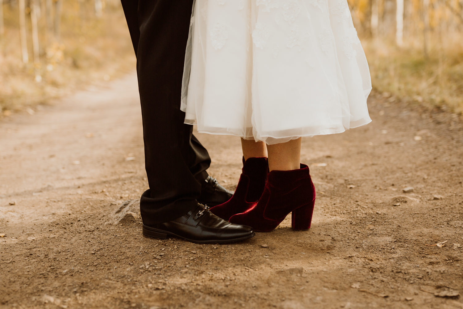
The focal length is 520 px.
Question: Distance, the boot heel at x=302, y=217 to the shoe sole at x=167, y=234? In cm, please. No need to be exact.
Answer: about 37 cm

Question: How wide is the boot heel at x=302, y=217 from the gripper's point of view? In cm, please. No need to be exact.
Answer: about 6 cm

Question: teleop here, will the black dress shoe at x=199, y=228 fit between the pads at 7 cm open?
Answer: no

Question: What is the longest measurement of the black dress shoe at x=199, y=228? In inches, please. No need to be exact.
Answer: about 11 in

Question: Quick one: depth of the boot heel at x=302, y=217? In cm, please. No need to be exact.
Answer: about 140 cm

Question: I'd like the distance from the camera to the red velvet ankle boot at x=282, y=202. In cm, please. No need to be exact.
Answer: about 136 cm

